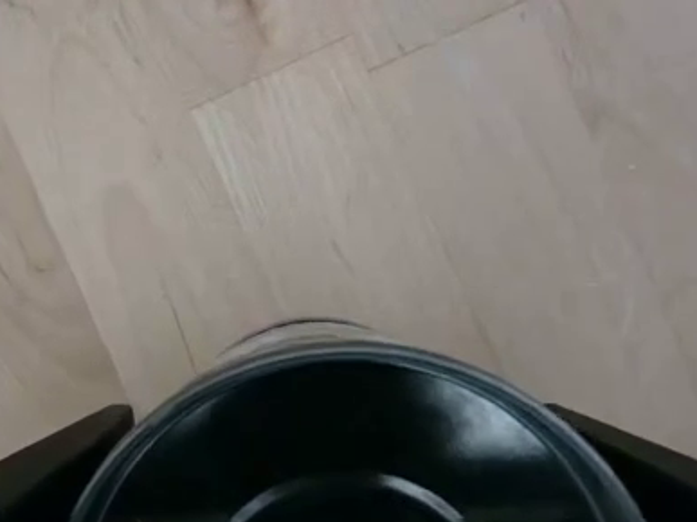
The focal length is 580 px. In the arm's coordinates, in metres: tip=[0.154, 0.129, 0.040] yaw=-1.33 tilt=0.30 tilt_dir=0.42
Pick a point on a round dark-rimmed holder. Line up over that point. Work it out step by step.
Round dark-rimmed holder: pixel (352, 486)
Where the gripper would land: (328, 424)
Offset right in the image ≈ 0.001 m
Offset up in the image ≈ 0.002 m
Image right, in the arm's axes = (cos(yaw), sin(yaw)) = (cos(-1.33), sin(-1.33)) = (0.238, -0.971)
Image up, in the arm's axes = (-sin(yaw), cos(yaw)) = (0.971, 0.238)
Move = offset right * image right + offset up * image up = 0.001 * (0.238, -0.971) + 0.002 * (0.971, 0.238) = (0.002, 0.000) m
Target = tip + move = (0.154, 0.129) + (0.002, 0.000) = (0.156, 0.129) m
Distance to move = sqrt(0.002^2 + 0.000^2) = 0.002 m
Lined up before the move (within 0.02 m)? 0.002 < 0.02, so yes
